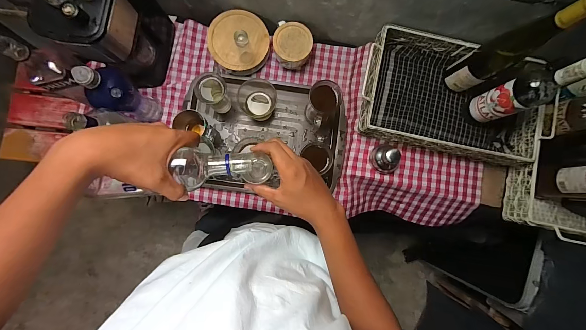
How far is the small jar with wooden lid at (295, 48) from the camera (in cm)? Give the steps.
Edge pixels: (292, 21), (292, 70)
Actual size ≈ 12.7 cm
Size in pixels = 70 - 21 = 49 px
Focal length ≈ 270 px
Depth = focal length · actual size / size in pixels = 270 · 12.7 / 49 = 70.0 cm
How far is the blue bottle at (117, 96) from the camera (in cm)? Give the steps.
Edge pixels: (73, 79), (161, 104)
Actual size ≈ 20.2 cm
Size in pixels = √((161 - 73)² + (104 - 79)²) = 91 px
Depth = focal length · actual size / size in pixels = 270 · 20.2 / 91 = 59.9 cm
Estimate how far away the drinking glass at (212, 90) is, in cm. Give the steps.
Edge pixels: (216, 73), (216, 112)
Actual size ≈ 9.6 cm
Size in pixels = 112 - 73 = 39 px
Depth = focal length · actual size / size in pixels = 270 · 9.6 / 39 = 66.5 cm
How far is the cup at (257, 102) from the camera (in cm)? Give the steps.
Edge pixels: (257, 78), (257, 121)
Actual size ≈ 10.9 cm
Size in pixels = 121 - 78 = 43 px
Depth = focal length · actual size / size in pixels = 270 · 10.9 / 43 = 68.4 cm
